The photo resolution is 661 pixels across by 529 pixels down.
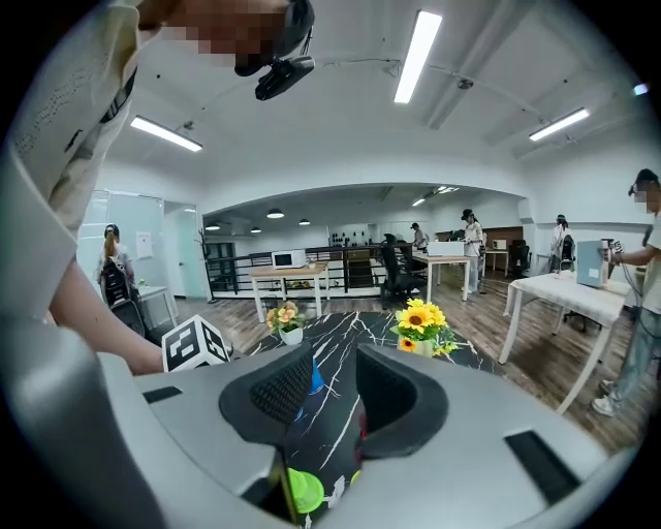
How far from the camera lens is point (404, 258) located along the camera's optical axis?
2.884 m

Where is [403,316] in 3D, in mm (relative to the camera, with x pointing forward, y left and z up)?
(386, -182, -129)

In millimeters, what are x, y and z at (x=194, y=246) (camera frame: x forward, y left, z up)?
(3065, 3476, 545)

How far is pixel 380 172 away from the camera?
8.789 feet

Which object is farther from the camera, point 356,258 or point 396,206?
point 396,206

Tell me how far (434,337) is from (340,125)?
3.730 metres

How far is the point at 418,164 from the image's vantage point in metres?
2.573

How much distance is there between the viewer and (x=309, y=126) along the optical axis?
2502 millimetres

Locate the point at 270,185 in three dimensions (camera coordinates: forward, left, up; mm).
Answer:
(2860, 1343, 1718)

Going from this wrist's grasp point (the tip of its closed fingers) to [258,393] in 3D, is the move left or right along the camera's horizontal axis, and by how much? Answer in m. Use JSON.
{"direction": "left", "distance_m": 0.029}

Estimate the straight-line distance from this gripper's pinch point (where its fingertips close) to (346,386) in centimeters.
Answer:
34.2

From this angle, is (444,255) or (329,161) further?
(329,161)

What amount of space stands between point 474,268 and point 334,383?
3502mm

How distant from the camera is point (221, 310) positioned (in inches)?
105.43

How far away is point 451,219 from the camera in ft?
15.674

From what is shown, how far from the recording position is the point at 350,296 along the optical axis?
9.947 ft

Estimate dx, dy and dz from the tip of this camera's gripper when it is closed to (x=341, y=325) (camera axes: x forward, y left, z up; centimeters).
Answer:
(54.3, -3.5, -19.6)

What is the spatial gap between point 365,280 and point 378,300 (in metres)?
0.746

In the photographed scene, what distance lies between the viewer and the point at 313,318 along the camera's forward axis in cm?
73.5

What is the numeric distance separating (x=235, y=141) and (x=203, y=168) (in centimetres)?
109.0

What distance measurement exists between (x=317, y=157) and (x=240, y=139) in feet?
6.369

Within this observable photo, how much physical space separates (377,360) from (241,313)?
311.0 centimetres

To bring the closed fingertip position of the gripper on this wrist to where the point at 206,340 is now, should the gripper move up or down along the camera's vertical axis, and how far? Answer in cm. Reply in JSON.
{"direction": "down", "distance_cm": 3.5}

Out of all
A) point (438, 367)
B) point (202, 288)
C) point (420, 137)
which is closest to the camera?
point (438, 367)

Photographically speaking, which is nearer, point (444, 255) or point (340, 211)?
point (444, 255)

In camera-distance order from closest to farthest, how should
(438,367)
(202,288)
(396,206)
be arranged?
(438,367) < (202,288) < (396,206)

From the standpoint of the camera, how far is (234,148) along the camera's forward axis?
2672 millimetres
